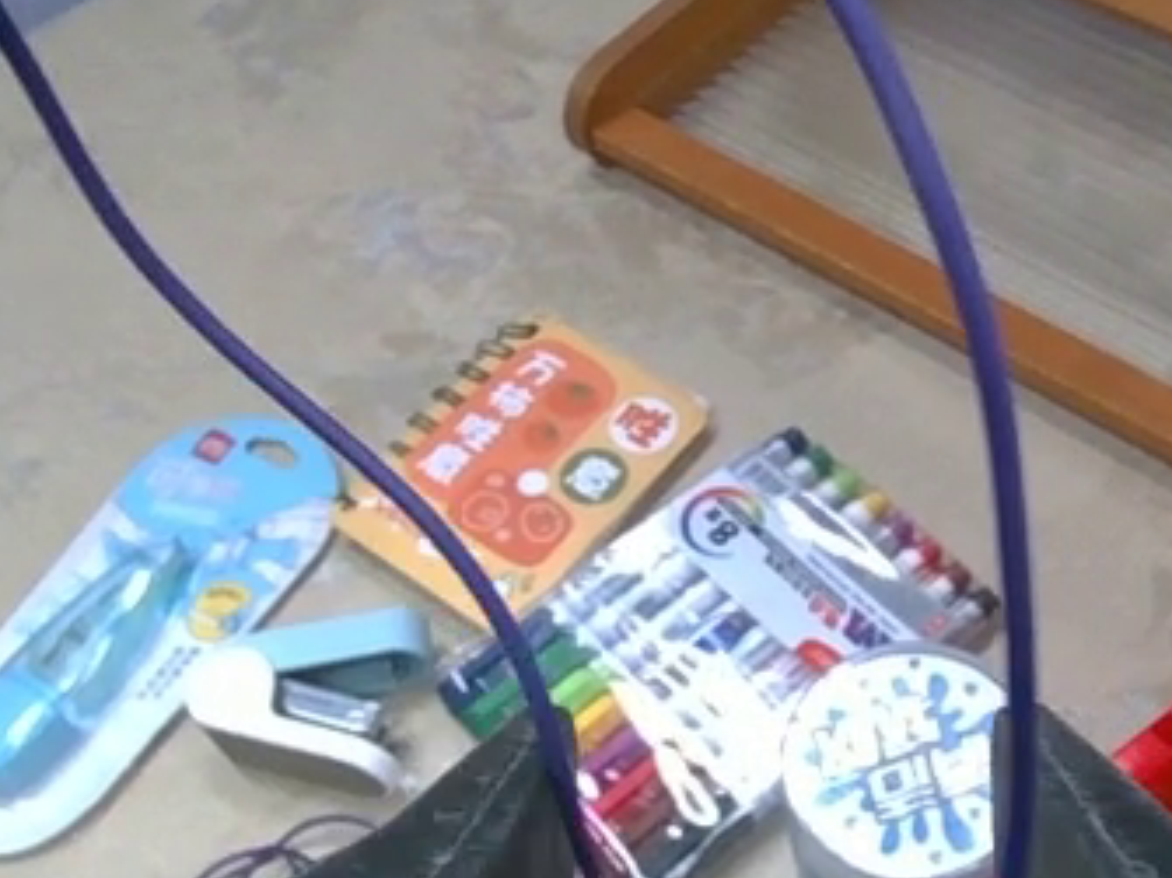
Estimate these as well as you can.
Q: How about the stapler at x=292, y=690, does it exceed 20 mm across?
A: Yes.
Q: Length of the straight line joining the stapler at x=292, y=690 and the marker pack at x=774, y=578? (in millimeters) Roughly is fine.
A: 144 mm.
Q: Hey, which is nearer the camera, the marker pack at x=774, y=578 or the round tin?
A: The round tin.
